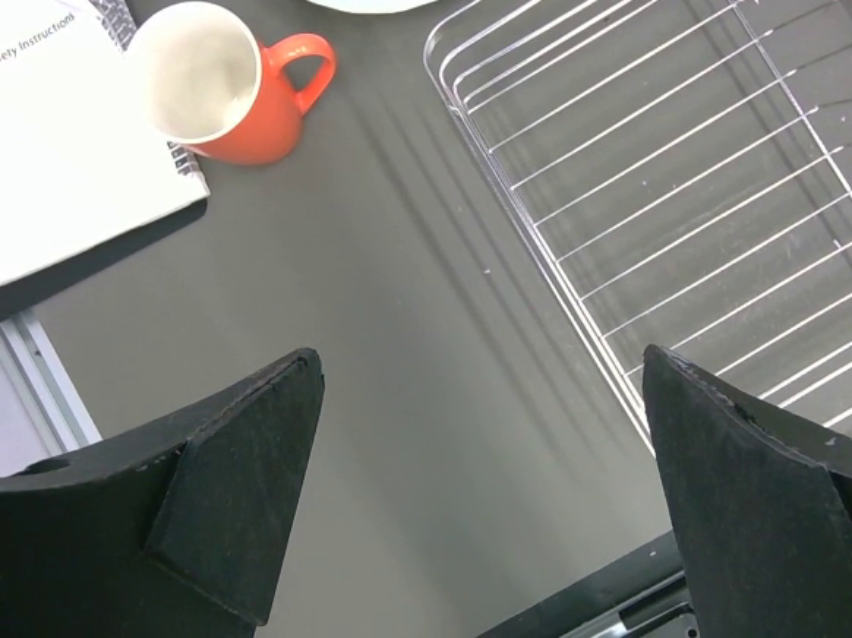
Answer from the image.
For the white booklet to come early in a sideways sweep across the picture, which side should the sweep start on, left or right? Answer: left
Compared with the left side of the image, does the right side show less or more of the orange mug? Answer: less
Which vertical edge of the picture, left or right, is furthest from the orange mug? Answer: right
